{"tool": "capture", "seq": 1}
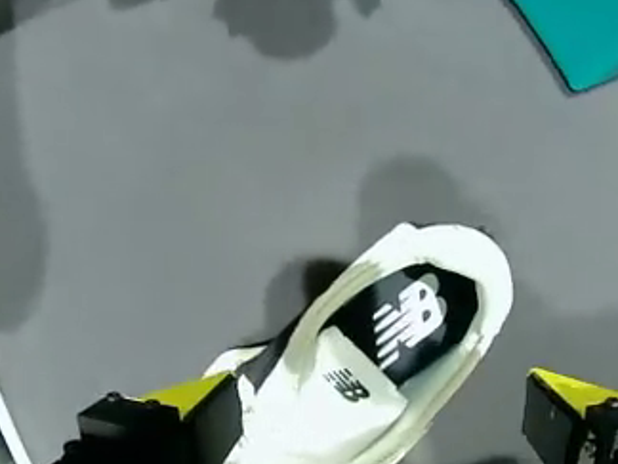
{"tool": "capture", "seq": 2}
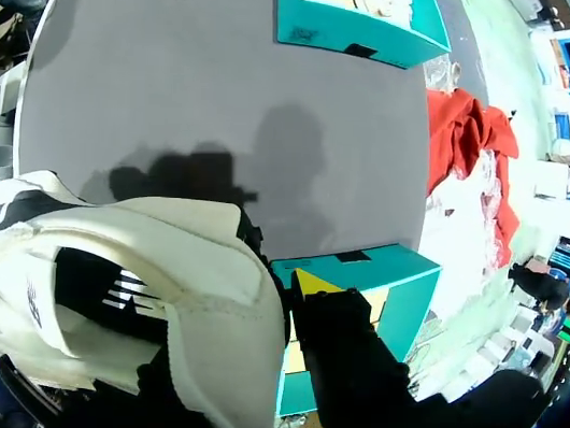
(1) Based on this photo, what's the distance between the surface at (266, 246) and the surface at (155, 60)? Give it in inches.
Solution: 15.4 inches
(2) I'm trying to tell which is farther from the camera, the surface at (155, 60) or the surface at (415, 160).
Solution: the surface at (415, 160)
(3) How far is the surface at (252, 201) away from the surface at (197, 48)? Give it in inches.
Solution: 11.3 inches
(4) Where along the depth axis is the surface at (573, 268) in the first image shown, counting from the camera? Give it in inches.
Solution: 10.1 inches
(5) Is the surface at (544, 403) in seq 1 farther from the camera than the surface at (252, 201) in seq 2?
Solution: no
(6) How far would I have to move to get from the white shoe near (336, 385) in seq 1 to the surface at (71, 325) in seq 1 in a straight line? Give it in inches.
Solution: 9.8 inches
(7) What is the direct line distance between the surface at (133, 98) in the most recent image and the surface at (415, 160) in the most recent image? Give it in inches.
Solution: 22.6 inches
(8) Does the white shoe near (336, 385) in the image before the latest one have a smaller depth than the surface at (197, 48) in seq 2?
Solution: yes
